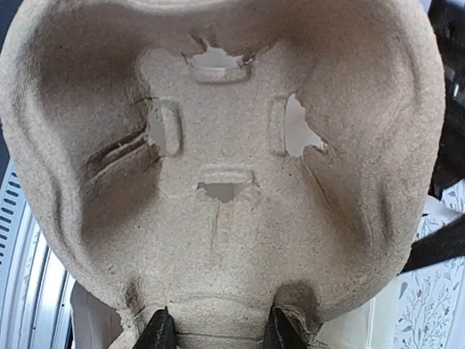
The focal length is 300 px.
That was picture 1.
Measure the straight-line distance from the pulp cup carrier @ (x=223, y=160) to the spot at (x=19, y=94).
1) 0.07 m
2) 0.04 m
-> 1
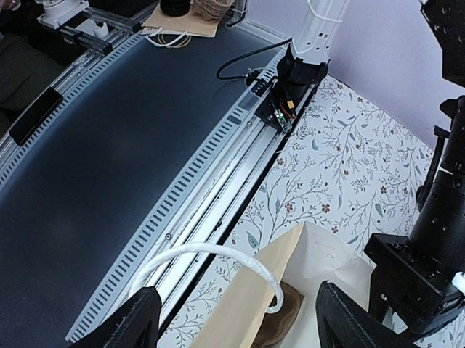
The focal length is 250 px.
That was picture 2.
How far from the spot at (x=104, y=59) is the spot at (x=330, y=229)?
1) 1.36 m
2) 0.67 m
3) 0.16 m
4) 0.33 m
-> 2
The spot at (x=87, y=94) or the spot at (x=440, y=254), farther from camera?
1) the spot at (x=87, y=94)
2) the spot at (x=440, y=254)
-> 1
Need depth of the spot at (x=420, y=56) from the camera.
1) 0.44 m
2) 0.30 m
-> 1
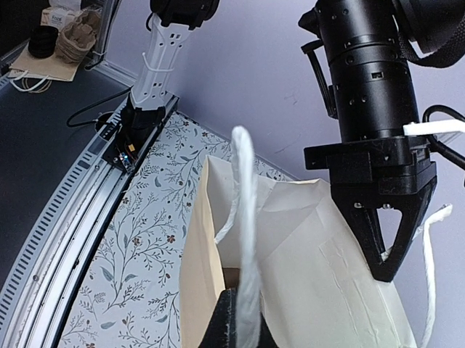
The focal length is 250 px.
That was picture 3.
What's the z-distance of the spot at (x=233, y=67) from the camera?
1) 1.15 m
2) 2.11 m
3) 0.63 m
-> 3
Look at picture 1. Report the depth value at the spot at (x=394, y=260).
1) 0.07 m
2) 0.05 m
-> 1
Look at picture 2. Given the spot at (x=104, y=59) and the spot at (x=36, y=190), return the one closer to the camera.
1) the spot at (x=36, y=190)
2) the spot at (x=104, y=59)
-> 1
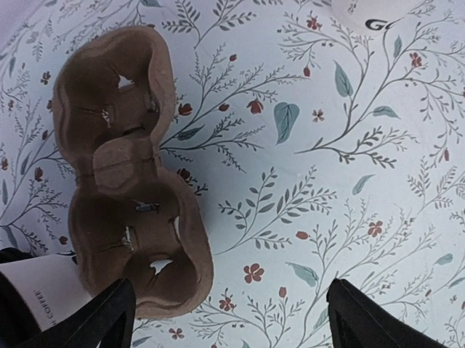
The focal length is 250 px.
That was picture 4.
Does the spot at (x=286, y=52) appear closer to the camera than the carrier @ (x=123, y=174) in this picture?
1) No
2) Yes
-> 1
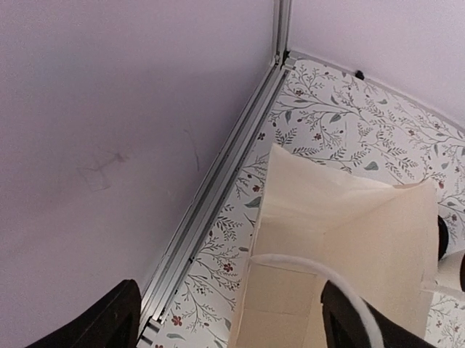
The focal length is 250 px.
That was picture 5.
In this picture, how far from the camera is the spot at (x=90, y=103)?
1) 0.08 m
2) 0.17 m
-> 2
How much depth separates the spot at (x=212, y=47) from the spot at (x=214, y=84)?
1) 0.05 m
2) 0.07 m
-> 1
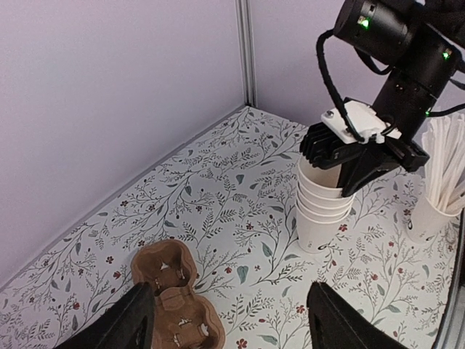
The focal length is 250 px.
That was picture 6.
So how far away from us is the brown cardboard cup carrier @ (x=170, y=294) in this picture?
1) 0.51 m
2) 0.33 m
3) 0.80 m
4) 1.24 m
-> 2
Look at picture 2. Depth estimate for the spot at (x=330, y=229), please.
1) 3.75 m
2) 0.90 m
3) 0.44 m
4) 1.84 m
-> 3
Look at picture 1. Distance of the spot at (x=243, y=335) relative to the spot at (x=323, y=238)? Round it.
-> 0.04 m.
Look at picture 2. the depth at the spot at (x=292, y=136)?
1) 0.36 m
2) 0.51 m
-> 2
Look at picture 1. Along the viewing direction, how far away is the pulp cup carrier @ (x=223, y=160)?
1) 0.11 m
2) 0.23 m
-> 1
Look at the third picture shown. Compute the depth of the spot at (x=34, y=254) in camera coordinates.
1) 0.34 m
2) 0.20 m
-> 1
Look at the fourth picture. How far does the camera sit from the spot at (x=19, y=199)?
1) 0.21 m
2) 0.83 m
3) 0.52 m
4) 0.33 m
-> 1
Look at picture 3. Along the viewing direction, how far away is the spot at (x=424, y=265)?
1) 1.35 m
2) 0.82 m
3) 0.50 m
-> 3
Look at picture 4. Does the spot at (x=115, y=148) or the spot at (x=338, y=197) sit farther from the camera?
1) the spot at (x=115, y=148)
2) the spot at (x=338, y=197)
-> 2
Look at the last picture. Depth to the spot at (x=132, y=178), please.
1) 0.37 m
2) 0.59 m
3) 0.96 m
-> 2
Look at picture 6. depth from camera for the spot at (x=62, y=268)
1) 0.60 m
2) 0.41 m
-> 2
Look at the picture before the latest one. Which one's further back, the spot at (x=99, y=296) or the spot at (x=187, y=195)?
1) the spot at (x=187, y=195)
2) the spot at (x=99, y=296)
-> 1
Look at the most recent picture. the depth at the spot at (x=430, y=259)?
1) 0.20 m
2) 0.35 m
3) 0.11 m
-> 2
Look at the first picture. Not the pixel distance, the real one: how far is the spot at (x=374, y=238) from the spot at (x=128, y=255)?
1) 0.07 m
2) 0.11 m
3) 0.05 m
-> 1
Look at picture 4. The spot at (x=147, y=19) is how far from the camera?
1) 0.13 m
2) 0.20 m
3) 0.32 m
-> 2
